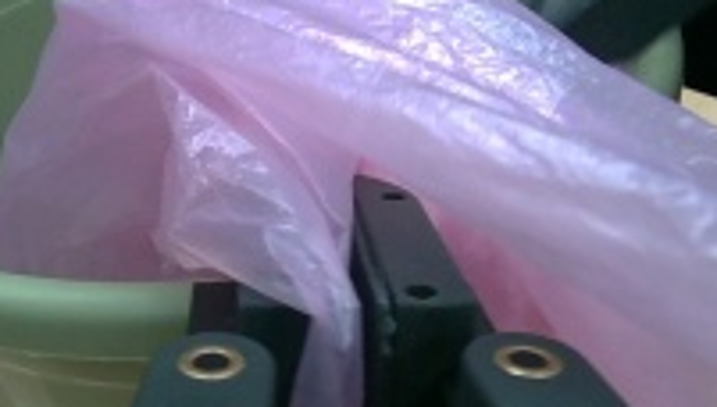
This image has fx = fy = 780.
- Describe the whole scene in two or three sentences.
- A thin, shiny pink plastic bag is draped across the view, bunched up around the dark gripper parts at the bottom. Behind and below it is a pale green container with a rounded rim. The image is somewhat blurry, and two of the dark parts at the bottom have brass-coloured rings around their holes.
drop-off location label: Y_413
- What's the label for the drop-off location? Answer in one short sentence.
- The drop-off location label is Y_413.
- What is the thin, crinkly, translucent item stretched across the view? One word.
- Bag
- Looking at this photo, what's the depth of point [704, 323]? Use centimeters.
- 9.4 centimeters
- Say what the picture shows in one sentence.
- A close-up of dark gripper parts against a crinkled pink plastic bag, with a light green round-rimmed container beneath it.
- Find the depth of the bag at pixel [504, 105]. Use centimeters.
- 11.2 centimeters
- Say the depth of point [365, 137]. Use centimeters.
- 11.4 centimeters
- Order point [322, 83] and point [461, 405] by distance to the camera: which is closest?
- point [461, 405]
